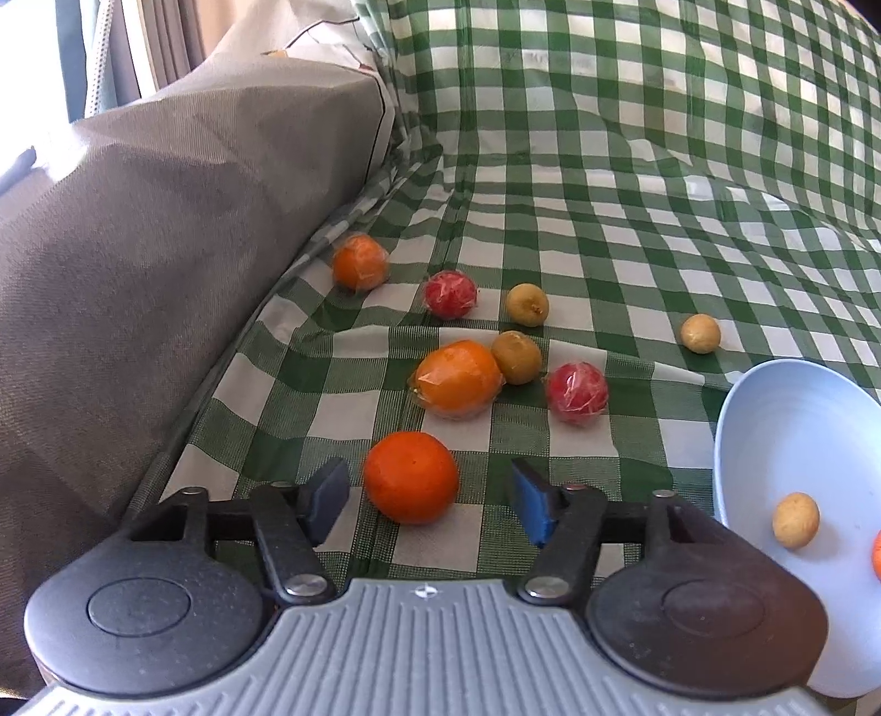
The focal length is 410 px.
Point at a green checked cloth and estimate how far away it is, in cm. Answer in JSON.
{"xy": [656, 162], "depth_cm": 37.6}
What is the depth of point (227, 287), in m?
0.20
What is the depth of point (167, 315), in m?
0.17
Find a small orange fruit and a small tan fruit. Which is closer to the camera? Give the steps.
Small orange fruit: at (359, 262), depth ≈ 25.6 cm
Small tan fruit: at (515, 351), depth ≈ 19.9 cm
Comparison: 19.9 < 25.6
Closer to the camera: small tan fruit
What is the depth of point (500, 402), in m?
0.20
